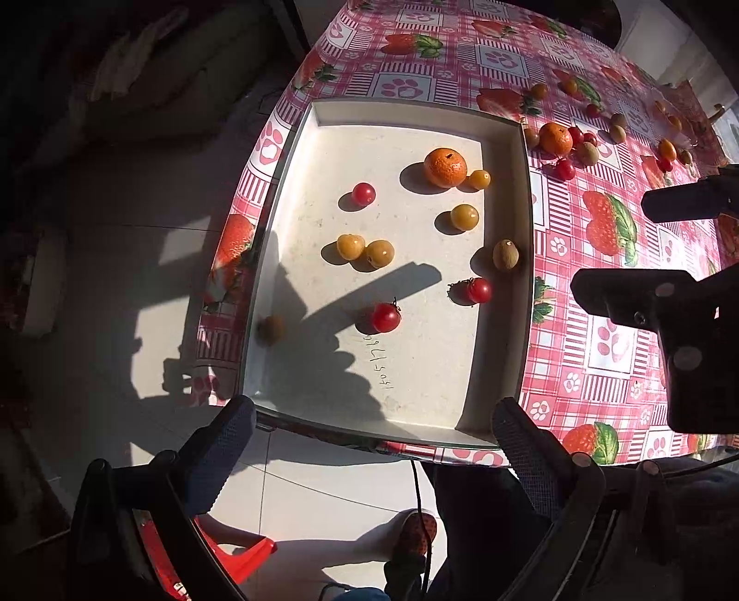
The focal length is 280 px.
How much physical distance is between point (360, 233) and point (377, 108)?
0.449 feet

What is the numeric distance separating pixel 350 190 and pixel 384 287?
9.8 centimetres

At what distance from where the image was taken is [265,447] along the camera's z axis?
81.1 cm

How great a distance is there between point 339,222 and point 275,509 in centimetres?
98.7

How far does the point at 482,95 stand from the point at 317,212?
0.249m

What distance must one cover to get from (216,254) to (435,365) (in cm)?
20.3

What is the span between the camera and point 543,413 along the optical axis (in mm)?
211

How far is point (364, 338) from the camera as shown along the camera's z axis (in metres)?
0.230

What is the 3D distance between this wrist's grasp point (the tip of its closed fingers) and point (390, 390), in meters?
0.099

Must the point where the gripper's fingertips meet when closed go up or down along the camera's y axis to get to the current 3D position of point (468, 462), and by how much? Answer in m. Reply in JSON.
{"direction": "down", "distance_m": 0.086}

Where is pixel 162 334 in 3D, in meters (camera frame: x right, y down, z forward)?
(-0.813, 0.078, 0.894)

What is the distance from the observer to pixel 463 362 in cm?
22.1

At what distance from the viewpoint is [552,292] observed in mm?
221

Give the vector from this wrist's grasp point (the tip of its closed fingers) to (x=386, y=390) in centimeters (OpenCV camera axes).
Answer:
(1.3, 2.6, 9.4)

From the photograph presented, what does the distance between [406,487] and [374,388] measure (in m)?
0.713

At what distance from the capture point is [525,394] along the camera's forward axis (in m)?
0.215

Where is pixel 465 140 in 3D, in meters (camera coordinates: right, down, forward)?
(0.097, -0.178, 0.241)

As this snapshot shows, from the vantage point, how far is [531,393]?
0.704 feet

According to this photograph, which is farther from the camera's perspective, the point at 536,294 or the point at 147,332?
the point at 147,332

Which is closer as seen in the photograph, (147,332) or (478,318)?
(478,318)

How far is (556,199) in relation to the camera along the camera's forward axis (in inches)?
8.99

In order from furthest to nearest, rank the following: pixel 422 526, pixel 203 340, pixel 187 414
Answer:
pixel 187 414, pixel 422 526, pixel 203 340

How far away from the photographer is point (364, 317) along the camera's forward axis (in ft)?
0.761

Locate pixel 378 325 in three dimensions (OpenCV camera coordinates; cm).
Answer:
(0.5, 0.8, 21.4)

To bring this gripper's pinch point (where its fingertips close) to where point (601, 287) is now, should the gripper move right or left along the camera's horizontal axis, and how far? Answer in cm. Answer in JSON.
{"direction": "right", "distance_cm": 8.1}

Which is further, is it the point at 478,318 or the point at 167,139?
the point at 167,139

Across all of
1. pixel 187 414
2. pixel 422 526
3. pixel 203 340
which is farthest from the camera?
pixel 187 414
